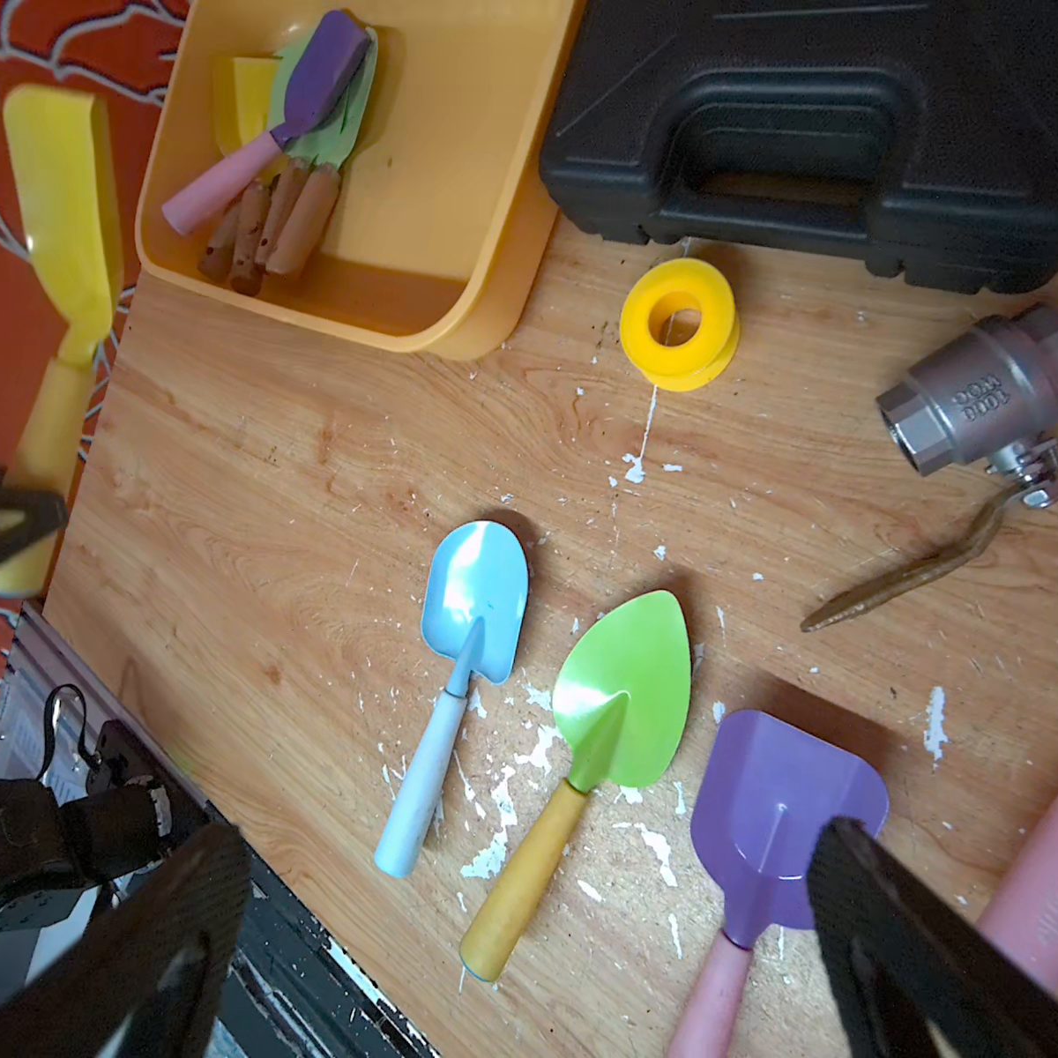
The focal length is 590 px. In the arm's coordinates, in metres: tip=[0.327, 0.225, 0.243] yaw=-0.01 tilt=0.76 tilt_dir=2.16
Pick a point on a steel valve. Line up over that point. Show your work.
Steel valve: pixel (985, 401)
Spot straight below the gripper: (753, 689)
Offset right in the image ≈ 0.096 m
Offset up in the image ≈ 0.109 m
Image right, in the arm's axes = (cos(yaw), sin(yaw)) = (cos(-0.01), sin(-0.01)) = (1.000, -0.010)
Image up, in the arm's axes = (-sin(yaw), cos(yaw)) = (0.010, 1.000)
Move = offset right × image right + offset up × image up = 0.096 × (1.000, -0.010) + 0.109 × (0.010, 1.000) = (0.097, 0.108) m
New position = tip + move = (0.327, 0.225) + (0.097, 0.108) = (0.424, 0.333) m
Length of the move = √(0.097² + 0.108²) = 0.145 m
Lined up to begin with (within 0.02 m)? 0.145 ≥ 0.02, so no
